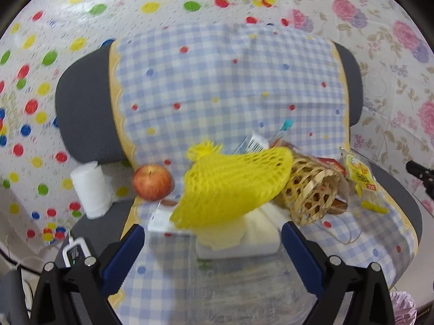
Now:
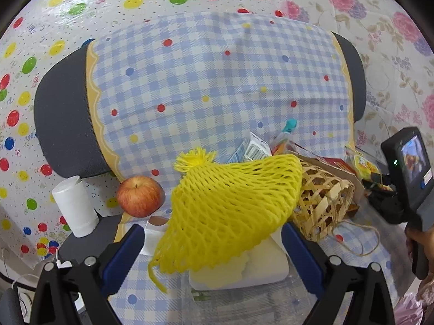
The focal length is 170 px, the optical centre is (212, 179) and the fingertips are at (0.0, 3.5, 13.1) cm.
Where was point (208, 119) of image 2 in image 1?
[216, 117]
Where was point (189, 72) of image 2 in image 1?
[202, 77]
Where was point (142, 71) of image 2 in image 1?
[161, 73]
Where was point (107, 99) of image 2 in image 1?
[129, 95]
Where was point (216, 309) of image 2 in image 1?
[217, 277]
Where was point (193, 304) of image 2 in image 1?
[198, 272]
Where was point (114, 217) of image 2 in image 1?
[126, 201]
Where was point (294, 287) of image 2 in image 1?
[285, 260]
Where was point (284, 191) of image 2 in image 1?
[276, 176]
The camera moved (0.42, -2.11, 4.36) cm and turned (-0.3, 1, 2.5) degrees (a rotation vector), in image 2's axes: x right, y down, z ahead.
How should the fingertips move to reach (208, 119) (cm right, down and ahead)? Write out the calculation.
In image 1: (216, 117)
Lens distortion: small
Corrected for the turn = (216, 117) rotated by (0.3, -1, -2.5) degrees = (210, 116)
Disparity in y = 116 − 119 = -3 px, too small to triangulate
Depth ≈ 26.3 cm
Right of the camera ≈ -0.7 cm
Down from the camera ≈ -9.6 cm
From the fingertips = (right, down, depth) − fingertips = (-0.7, -9.6, 26.3) − (0.0, 3.5, 13.1) = (-0.7, -13.1, 13.2) cm
Between the fingers? no
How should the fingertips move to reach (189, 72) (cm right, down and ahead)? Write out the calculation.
In image 1: (202, 77)
Lens distortion: too large to triangulate
Depth ≈ 22.4 cm
Right of the camera ≈ -3.6 cm
Down from the camera ≈ -16.4 cm
From the fingertips = (right, down, depth) − fingertips = (-3.6, -16.4, 22.4) − (0.0, 3.5, 13.1) = (-3.6, -19.9, 9.3) cm
Between the fingers? no
